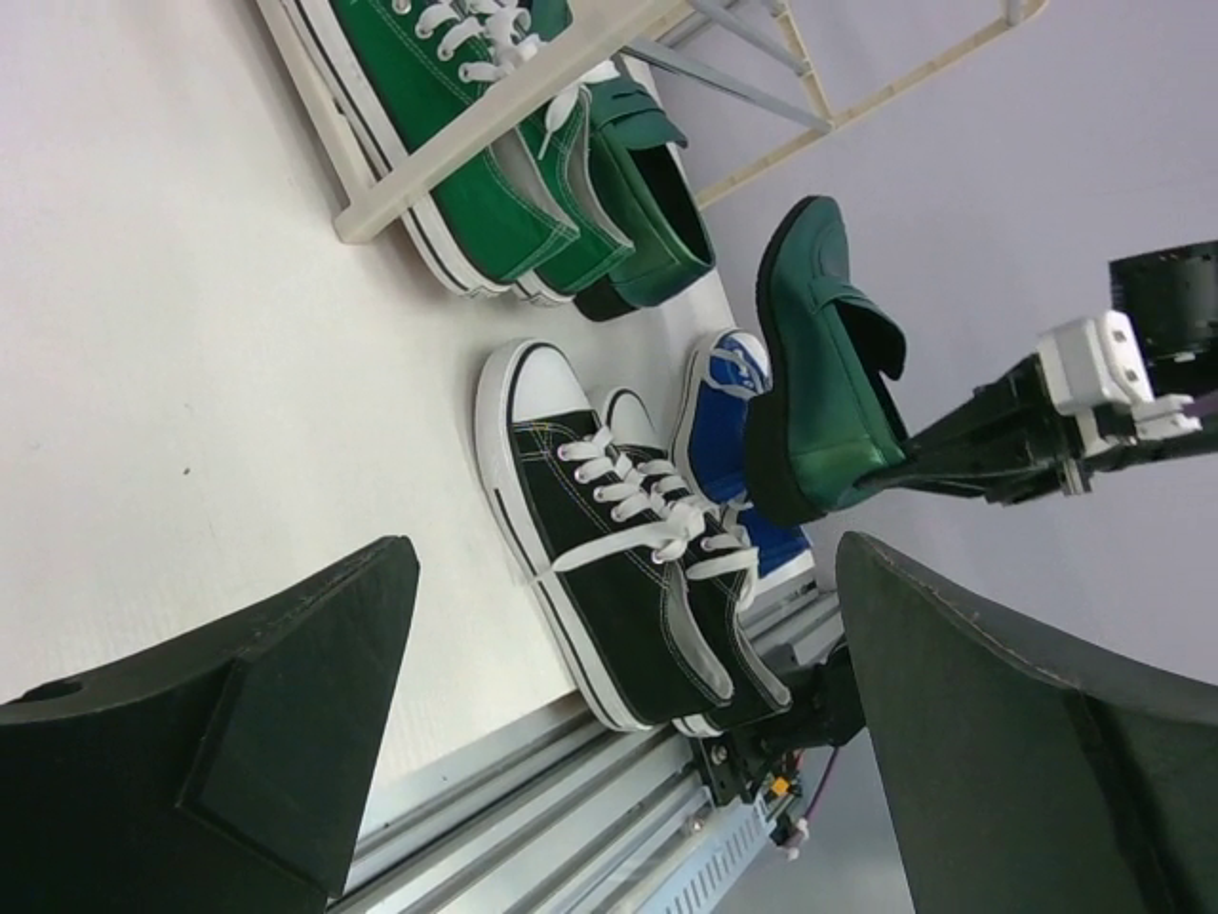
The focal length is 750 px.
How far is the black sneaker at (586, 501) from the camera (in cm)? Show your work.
True size: about 24.7 cm
Opposite edges: (510, 343), (688, 714)
Size in pixels = sqrt((688 - 510)^2 + (714 - 343)^2) = 411 px
Depth = focal length * true size / size in pixels = 750 * 24.7 / 411 = 45.1 cm
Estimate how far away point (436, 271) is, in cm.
42.0
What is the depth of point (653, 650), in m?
0.438
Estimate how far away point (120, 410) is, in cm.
29.2
